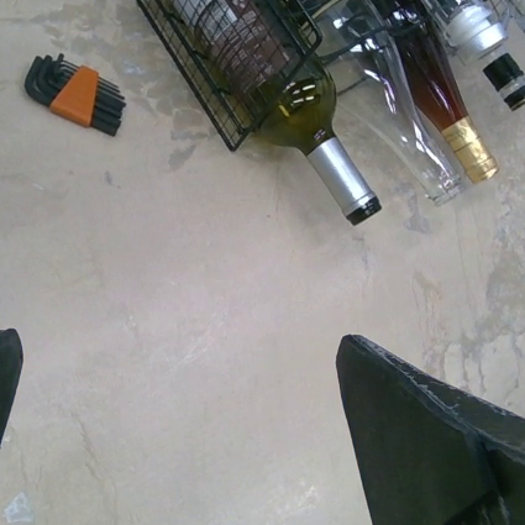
Depth-wise, along the approach, the wine bottle seen at (239, 41) lies in front of the fingers by 32.1 centimeters.
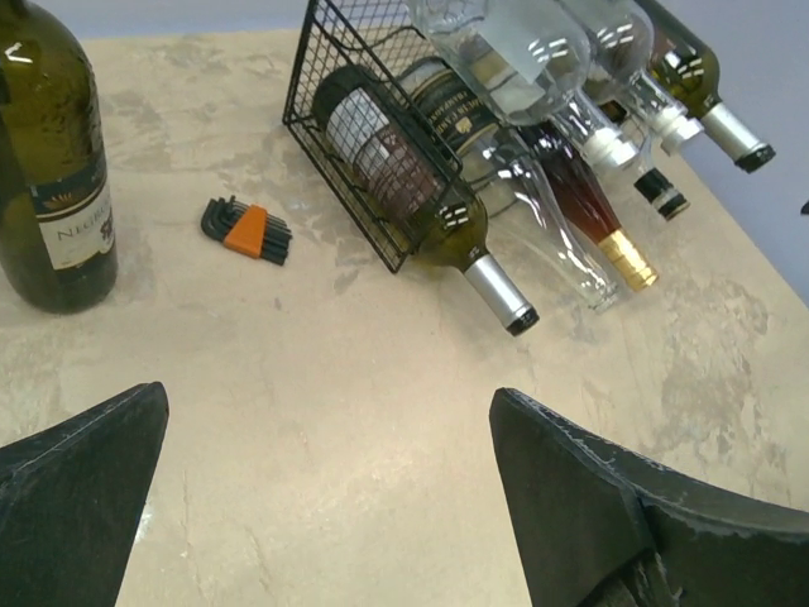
Depth-wise, along the approach, the wine bottle seen at (502, 173) lies in front of the fingers by 35.2 centimeters.
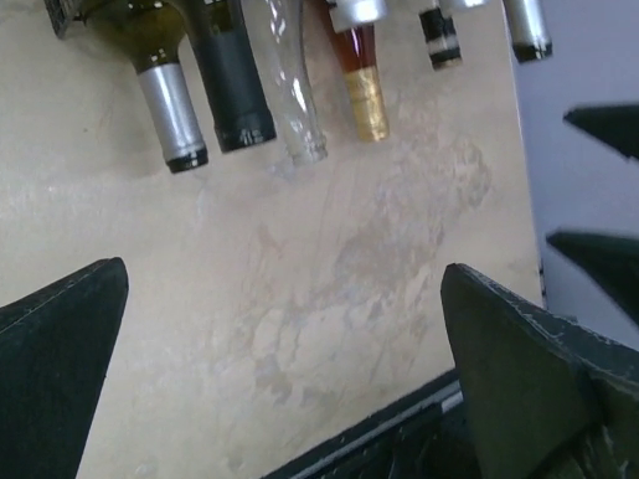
Depth-wise, along the approach, the wine bottle seen at (137, 22) lies in front of the fingers by 21.2 centimeters.
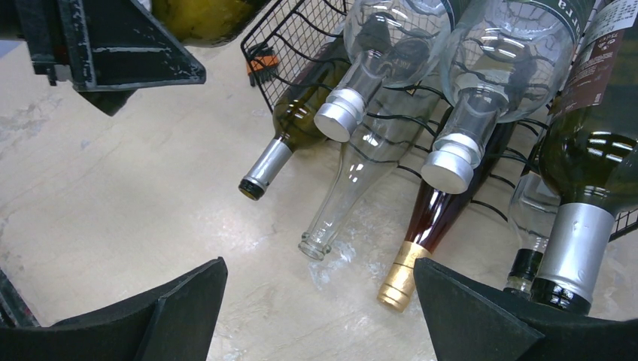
Depth-wise, along the approach, the dark bottle seen at (205, 22) lies in front of the fingers by 16.8 centimeters.
